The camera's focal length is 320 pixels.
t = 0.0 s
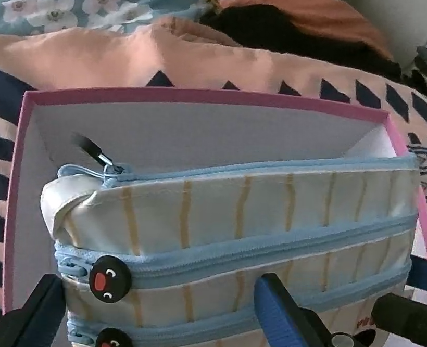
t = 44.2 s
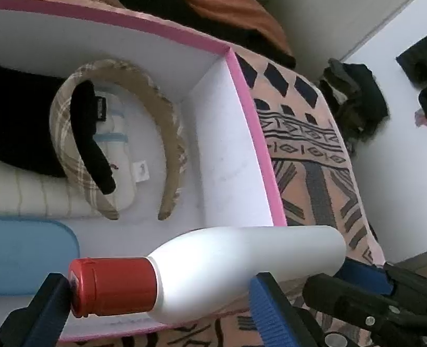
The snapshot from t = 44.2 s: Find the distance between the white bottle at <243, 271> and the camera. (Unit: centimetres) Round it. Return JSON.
{"result_cm": 12}

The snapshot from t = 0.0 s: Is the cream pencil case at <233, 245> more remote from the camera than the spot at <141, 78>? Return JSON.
{"result": false}

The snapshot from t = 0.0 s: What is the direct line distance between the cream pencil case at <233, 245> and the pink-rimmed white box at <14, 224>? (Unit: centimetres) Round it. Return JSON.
{"result_cm": 11}

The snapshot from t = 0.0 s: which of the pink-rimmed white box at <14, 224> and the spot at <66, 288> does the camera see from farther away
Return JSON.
{"result": "pink-rimmed white box at <14, 224>"}

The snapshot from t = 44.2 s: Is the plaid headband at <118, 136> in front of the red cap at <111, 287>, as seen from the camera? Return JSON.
{"result": false}

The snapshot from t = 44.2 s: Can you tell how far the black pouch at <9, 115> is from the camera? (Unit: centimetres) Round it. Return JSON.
{"result_cm": 21}

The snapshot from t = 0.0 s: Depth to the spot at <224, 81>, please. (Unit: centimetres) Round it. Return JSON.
{"result_cm": 36}

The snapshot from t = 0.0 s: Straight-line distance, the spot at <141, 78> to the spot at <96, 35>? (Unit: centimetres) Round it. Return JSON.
{"result_cm": 10}

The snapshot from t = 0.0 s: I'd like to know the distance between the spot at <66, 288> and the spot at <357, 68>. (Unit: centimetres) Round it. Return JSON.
{"result_cm": 59}

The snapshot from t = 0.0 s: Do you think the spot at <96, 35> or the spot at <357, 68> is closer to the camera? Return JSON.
{"result": "spot at <96, 35>"}

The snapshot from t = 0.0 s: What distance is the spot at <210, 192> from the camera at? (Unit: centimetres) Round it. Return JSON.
{"result_cm": 12}

